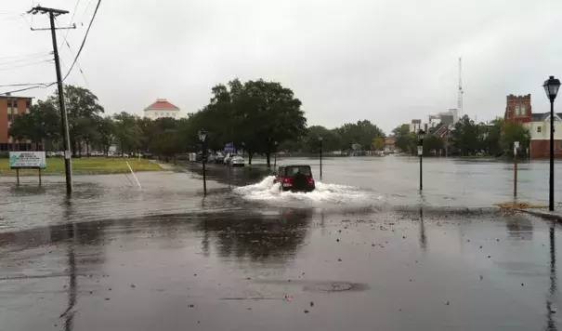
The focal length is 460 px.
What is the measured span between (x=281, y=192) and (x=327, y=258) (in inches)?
494

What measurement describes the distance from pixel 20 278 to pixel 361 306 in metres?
5.23

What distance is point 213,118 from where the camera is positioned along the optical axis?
223 ft

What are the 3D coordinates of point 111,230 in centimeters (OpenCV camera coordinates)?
(-430, 164, 1171)

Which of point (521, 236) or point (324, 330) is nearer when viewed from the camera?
point (324, 330)

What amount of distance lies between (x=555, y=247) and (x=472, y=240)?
1526 millimetres

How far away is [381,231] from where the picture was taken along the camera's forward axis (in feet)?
35.9

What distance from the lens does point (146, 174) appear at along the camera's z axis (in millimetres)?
40812

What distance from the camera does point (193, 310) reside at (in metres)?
5.54

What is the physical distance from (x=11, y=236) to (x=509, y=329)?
10880 mm

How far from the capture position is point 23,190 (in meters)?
24.8

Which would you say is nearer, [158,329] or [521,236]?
[158,329]

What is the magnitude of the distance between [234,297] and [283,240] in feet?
13.1

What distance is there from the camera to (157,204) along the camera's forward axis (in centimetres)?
1781

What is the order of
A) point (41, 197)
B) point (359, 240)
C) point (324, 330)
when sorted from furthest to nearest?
point (41, 197), point (359, 240), point (324, 330)

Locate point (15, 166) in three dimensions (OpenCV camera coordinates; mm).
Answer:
(-17836, 94, 30938)

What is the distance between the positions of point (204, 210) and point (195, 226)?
3540 millimetres

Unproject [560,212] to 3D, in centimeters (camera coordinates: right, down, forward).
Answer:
(827, 139, 1363)

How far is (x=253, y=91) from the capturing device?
188ft

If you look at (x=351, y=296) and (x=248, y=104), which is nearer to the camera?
(x=351, y=296)

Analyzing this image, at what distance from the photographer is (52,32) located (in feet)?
77.8

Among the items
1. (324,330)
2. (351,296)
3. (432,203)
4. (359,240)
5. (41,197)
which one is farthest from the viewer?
(41,197)

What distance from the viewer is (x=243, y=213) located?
14.8 m
